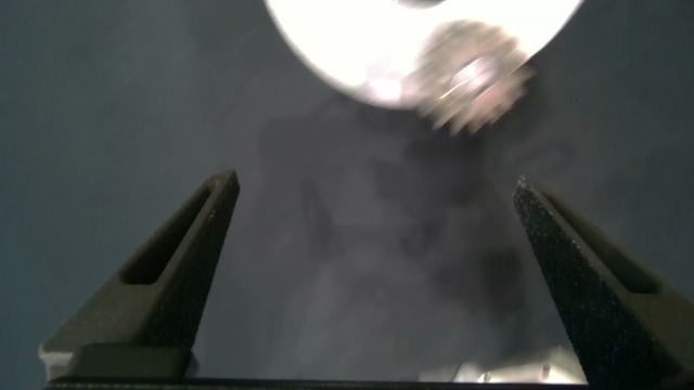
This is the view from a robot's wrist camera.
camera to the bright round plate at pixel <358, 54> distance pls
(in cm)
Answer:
approx. 16.2 centimeters
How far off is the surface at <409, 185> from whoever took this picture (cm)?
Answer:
approx. 20.5 centimeters
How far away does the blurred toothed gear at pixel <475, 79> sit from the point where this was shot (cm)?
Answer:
approx. 16.3 centimeters
